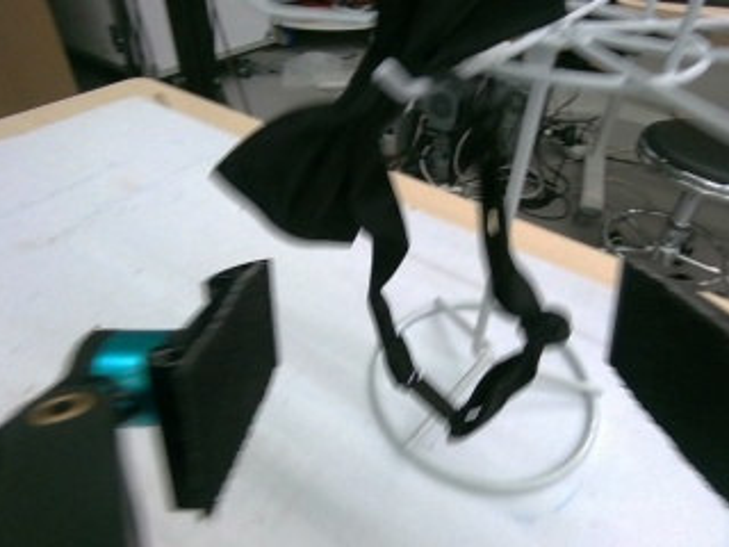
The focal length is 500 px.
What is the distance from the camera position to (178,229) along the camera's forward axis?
41.4 cm

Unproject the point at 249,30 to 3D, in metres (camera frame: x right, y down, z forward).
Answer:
(-0.583, -1.237, 2.545)

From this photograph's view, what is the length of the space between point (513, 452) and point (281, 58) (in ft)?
9.01

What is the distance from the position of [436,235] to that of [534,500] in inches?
8.83

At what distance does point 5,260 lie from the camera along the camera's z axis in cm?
37.9

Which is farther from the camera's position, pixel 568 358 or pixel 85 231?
pixel 85 231

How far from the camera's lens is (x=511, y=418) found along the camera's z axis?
0.28 metres

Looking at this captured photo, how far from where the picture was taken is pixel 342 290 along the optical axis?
363 millimetres

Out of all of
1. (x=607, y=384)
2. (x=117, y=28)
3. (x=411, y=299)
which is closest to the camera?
(x=607, y=384)

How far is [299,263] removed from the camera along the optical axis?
0.39 m

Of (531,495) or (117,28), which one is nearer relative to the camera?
(531,495)

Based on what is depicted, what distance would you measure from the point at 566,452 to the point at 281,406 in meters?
0.16

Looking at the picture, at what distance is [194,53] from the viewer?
1.33 metres

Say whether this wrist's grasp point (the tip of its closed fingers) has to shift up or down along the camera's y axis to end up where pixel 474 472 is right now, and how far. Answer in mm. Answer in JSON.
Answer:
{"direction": "down", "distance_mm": 99}

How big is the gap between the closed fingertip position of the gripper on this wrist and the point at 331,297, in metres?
0.25

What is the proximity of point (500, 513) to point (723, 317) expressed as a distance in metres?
0.21

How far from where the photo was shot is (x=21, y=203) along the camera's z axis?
1.433 feet

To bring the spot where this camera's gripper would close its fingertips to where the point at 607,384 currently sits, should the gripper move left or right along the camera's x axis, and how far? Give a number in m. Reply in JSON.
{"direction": "right", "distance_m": 0.138}

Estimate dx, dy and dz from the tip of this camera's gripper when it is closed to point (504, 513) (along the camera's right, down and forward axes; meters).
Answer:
(0.056, 0.114, 0.133)

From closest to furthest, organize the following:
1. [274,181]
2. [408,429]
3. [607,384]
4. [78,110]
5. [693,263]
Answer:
[274,181] → [408,429] → [607,384] → [78,110] → [693,263]

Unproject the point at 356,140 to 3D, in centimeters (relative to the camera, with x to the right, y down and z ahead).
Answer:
(-0.2, -3.3, 12.3)

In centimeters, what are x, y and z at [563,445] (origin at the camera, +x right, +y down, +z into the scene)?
(11.2, 9.7, 27.2)

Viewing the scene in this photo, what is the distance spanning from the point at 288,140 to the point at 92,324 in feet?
0.89

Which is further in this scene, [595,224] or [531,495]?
[595,224]

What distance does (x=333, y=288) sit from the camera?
0.36 m

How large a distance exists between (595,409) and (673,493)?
56 mm

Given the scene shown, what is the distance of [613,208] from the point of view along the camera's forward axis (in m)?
1.64
